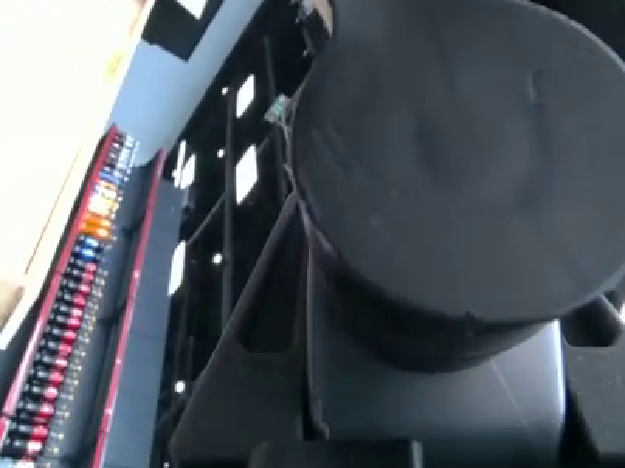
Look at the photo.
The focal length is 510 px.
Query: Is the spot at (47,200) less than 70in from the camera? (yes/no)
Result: Yes
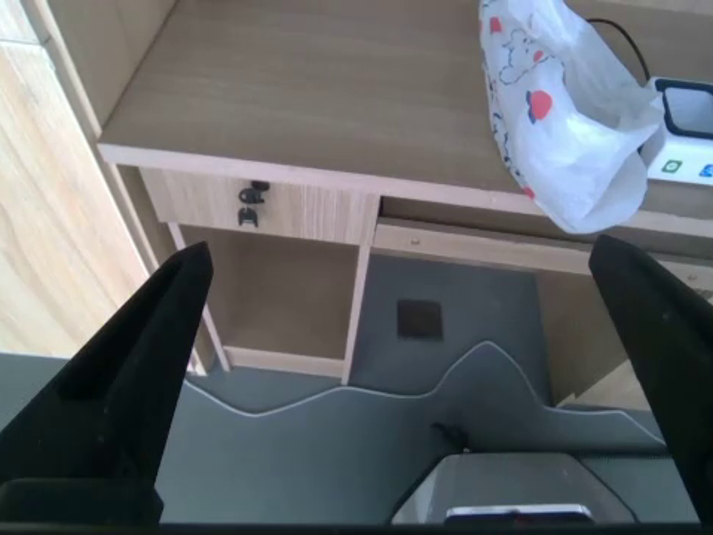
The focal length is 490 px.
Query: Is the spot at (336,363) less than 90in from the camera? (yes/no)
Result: Yes
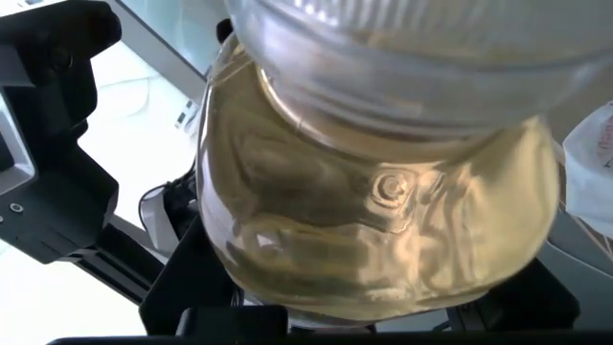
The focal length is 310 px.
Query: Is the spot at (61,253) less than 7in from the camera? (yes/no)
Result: No
